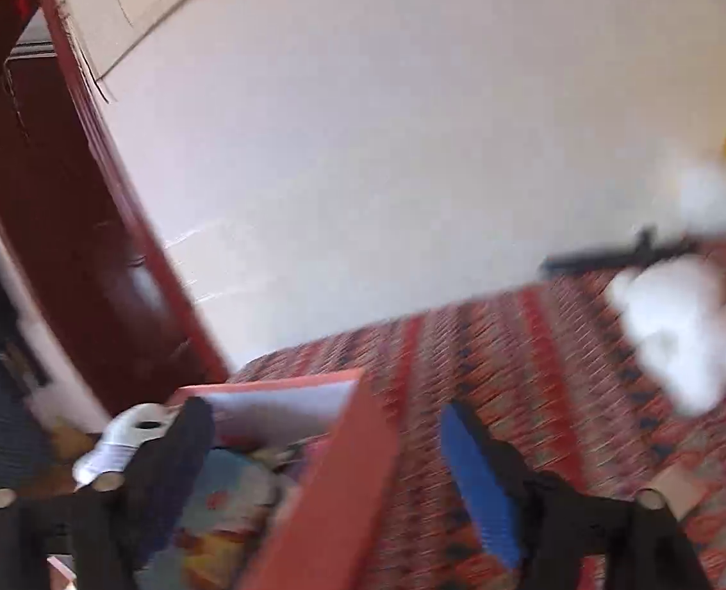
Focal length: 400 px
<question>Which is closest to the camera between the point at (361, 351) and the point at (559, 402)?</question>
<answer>From the camera's viewpoint, the closer of the point at (361, 351) and the point at (559, 402) is the point at (559, 402).</answer>
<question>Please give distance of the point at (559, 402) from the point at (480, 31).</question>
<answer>The point at (559, 402) and the point at (480, 31) sit about 0.586m from each other.</answer>
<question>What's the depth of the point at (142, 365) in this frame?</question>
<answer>The point at (142, 365) is at a depth of 1.691m.</answer>
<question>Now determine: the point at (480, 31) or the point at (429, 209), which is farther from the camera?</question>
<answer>Between the point at (480, 31) and the point at (429, 209), the more distant from the lens is the point at (429, 209).</answer>
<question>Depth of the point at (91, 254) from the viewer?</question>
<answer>Measured from the camera, the point at (91, 254) is 1.540m away.</answer>
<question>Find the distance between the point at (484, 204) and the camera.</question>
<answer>From the viewpoint of this photo, the point at (484, 204) is 0.687m away.</answer>
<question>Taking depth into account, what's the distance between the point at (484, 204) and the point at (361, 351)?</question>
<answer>The straight-line distance between the point at (484, 204) and the point at (361, 351) is 0.347m.</answer>
